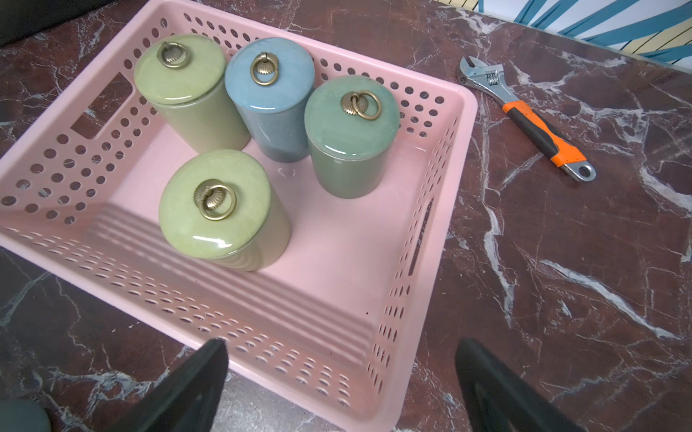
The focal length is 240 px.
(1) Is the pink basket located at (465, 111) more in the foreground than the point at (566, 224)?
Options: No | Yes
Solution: Yes
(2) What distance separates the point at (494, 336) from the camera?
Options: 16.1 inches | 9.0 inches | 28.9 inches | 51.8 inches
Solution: 9.0 inches
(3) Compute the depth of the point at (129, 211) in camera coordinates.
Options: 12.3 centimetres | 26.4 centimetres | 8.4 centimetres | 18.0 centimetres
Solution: 26.4 centimetres
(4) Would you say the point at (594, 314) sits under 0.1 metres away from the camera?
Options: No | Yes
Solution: No
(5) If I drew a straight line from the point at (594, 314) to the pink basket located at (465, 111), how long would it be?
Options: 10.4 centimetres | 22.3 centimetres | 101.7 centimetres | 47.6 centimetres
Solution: 22.3 centimetres
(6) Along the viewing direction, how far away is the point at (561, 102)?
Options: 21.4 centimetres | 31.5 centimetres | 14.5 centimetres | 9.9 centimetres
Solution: 31.5 centimetres
